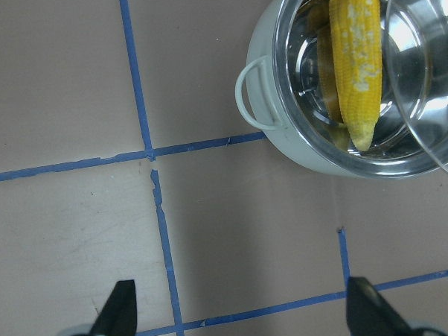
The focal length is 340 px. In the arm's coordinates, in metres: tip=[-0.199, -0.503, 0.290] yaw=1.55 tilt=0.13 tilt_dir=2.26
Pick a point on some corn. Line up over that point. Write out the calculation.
Corn: pixel (354, 5)
Going straight down, the gripper lands at: (200, 201)
Offset right in the picture ≈ 0.158 m
Offset up in the picture ≈ 0.212 m
Picture right, in the arm's axes = (cos(yaw), sin(yaw)) = (cos(1.55), sin(1.55)) = (0.021, 1.000)
Picture up, in the arm's axes = (-sin(yaw), cos(yaw)) = (-1.000, 0.021)
Move = offset right × picture right + offset up × picture up = 0.158 × (0.021, 1.000) + 0.212 × (-1.000, 0.021) = (-0.209, 0.162) m
Goal = tip + move = (-0.199, -0.503) + (-0.209, 0.162) = (-0.408, -0.341) m
Distance to move = √((-0.209)² + 0.162²) = 0.264 m
Lined up before moving (within 0.02 m)? 0.264 ≥ 0.02, so no
